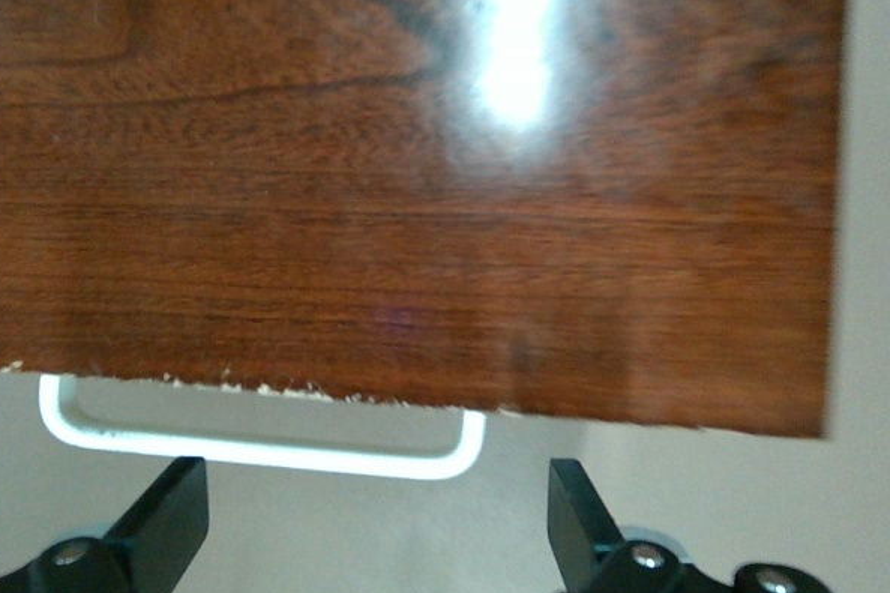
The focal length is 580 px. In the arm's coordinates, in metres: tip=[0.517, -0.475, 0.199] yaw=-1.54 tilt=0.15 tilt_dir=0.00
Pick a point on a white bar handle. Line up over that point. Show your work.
White bar handle: at (68, 421)
Going straight down, the gripper lands at: (390, 426)
Error right in the image ≈ -0.120 m
Error up in the image ≈ 0.011 m
Image right, in the arm's axes = (cos(yaw), sin(yaw)) = (cos(-1.54), sin(-1.54)) = (0.031, -1.000)
Image up, in the arm's axes = (-sin(yaw), cos(yaw)) = (1.000, 0.031)
Move = error right * image right + error up * image up = -0.120 * (0.031, -1.000) + 0.011 * (1.000, 0.031) = (0.007, 0.120) m
Goal = tip + move = (0.517, -0.475) + (0.007, 0.120) = (0.524, -0.355) m
Length of the move = sqrt(0.007^2 + 0.120^2) = 0.120 m
Already lined up (within 0.02 m)? 0.120 >= 0.02, so no
